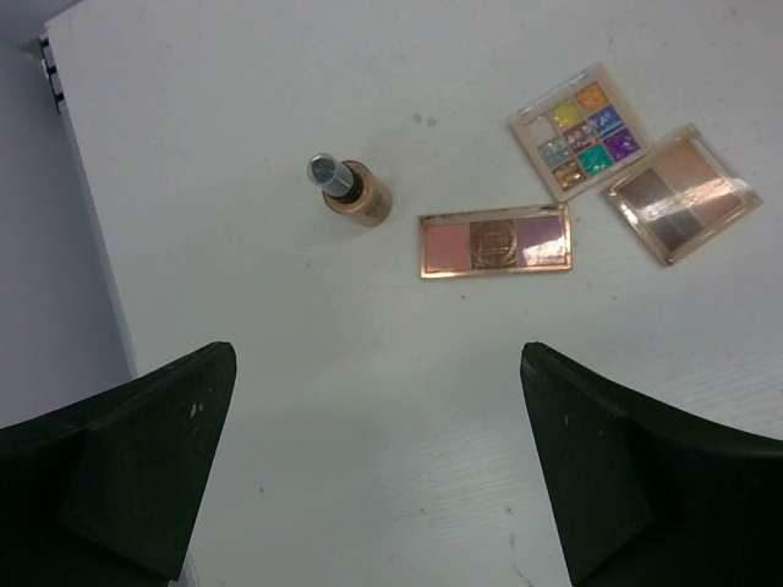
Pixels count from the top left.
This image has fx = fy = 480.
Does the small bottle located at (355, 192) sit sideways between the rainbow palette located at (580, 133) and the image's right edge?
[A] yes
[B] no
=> [B]
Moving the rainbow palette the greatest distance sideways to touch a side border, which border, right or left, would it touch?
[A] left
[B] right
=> [A]
